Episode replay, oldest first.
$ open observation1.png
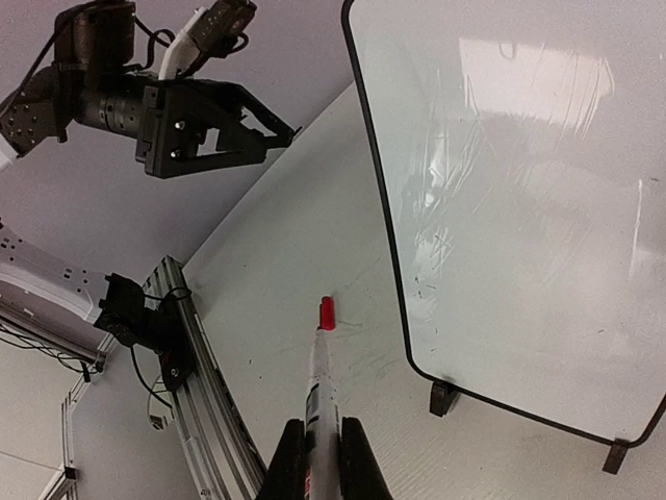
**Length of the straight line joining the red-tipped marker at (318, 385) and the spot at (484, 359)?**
Measured in 3D, the distance from the red-tipped marker at (318, 385) to the spot at (484, 359) is 178 mm.

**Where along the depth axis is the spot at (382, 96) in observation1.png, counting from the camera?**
The distance between the camera and the spot at (382, 96) in observation1.png comes out to 193 mm.

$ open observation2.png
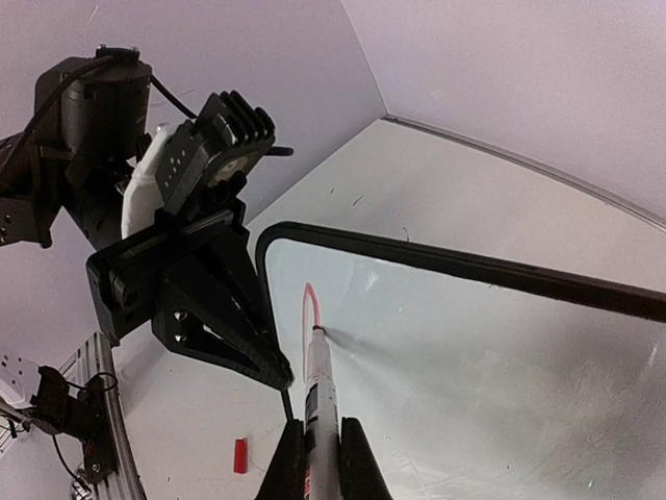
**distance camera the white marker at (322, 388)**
The camera sees the white marker at (322, 388) at a depth of 107 mm.

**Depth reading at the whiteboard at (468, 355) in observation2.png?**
The depth of the whiteboard at (468, 355) in observation2.png is 103 mm.

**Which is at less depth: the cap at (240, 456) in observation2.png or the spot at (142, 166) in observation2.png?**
Checking the cap at (240, 456) in observation2.png against the spot at (142, 166) in observation2.png, the one with less depth is the spot at (142, 166) in observation2.png.

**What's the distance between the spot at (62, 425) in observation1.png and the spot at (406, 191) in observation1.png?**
The spot at (62, 425) in observation1.png and the spot at (406, 191) in observation1.png sit about 1031 mm from each other.

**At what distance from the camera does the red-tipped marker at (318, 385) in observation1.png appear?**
The picture puts the red-tipped marker at (318, 385) in observation1.png at a depth of 107 mm.

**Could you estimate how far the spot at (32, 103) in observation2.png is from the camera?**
Along the camera's viewing axis, the spot at (32, 103) in observation2.png is 370 mm out.

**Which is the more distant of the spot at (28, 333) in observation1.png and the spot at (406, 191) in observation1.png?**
Between the spot at (406, 191) in observation1.png and the spot at (28, 333) in observation1.png, the one that lies farther from the camera is the spot at (28, 333) in observation1.png.

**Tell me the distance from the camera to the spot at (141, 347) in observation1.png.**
The camera depth at the spot at (141, 347) in observation1.png is 627 mm.

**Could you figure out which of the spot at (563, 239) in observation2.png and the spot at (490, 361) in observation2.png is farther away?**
Of the two, the spot at (563, 239) in observation2.png and the spot at (490, 361) in observation2.png, the farther is the spot at (563, 239) in observation2.png.

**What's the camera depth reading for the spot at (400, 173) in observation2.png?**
Judging by eye, the spot at (400, 173) in observation2.png is 568 mm from the camera.

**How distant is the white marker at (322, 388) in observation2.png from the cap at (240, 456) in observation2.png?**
The straight-line distance between the cap at (240, 456) in observation2.png and the white marker at (322, 388) in observation2.png is 329 mm.

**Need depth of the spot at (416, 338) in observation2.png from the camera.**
The camera is separated from the spot at (416, 338) in observation2.png by 114 mm.

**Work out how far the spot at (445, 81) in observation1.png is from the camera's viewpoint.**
The range from the camera to the spot at (445, 81) in observation1.png is 162 mm.

